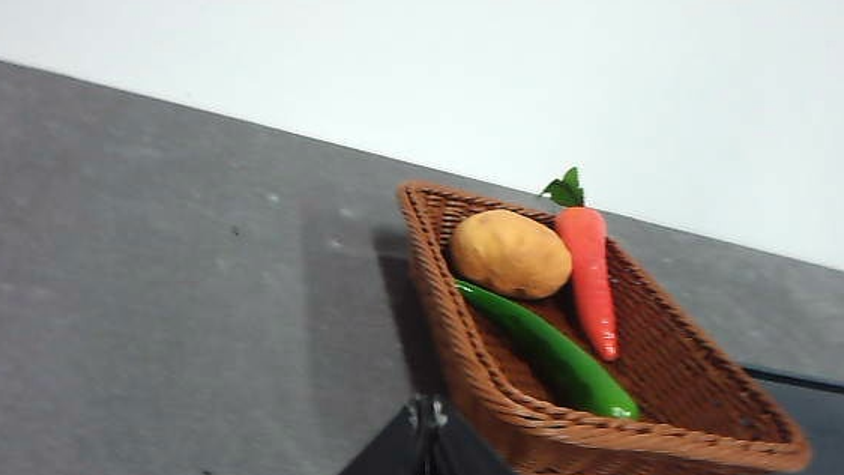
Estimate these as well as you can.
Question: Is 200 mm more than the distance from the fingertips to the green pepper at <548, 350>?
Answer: no

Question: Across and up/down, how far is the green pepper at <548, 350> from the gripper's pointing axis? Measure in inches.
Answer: 2.9 in right, 4.4 in down

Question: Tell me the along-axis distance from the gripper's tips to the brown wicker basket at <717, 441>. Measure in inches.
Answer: about 6.6 in

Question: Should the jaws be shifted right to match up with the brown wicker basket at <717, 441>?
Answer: yes

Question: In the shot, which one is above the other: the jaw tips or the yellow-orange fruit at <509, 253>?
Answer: the yellow-orange fruit at <509, 253>

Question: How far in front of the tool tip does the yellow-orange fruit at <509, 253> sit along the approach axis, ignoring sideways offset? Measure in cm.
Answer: about 35.1 cm

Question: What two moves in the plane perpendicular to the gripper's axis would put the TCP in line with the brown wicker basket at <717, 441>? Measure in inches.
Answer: 5.5 in right, 4.5 in down

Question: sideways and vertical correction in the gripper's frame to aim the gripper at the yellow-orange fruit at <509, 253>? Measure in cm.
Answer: 5.9 cm right, 8.0 cm down

